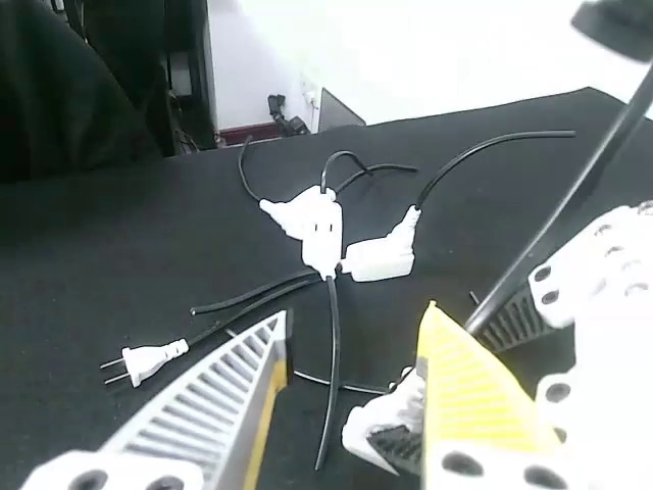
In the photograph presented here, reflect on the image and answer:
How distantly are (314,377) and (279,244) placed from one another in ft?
0.422

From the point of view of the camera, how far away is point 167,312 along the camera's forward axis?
1.091ft

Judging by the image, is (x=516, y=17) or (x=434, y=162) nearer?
(x=434, y=162)

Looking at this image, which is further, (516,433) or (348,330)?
(348,330)

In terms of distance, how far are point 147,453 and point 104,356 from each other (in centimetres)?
25.1

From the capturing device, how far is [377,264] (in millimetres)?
361

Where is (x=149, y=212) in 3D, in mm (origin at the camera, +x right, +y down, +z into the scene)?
(-148, -24, 413)

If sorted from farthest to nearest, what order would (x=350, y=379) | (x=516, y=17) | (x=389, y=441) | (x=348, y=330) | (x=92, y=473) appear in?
(x=516, y=17) → (x=348, y=330) → (x=350, y=379) → (x=389, y=441) → (x=92, y=473)

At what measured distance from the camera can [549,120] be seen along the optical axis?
0.594m

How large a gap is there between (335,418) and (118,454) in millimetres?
223

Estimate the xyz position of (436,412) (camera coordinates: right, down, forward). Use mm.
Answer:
(23, 33, 87)

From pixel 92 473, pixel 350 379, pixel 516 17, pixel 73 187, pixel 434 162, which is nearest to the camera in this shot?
pixel 92 473

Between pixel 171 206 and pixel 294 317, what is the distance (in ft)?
0.548

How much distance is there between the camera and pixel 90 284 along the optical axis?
0.346m

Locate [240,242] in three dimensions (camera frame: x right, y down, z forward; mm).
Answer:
(-64, 3, 392)

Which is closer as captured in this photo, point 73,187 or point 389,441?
point 389,441

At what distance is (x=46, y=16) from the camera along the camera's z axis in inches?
14.59

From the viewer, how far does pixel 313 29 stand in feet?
4.295

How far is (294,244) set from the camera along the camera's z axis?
0.394 meters

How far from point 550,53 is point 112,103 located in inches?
27.06

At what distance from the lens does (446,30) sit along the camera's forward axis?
0.926m

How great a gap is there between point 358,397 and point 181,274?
0.165m

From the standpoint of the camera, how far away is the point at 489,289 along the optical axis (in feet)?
1.213
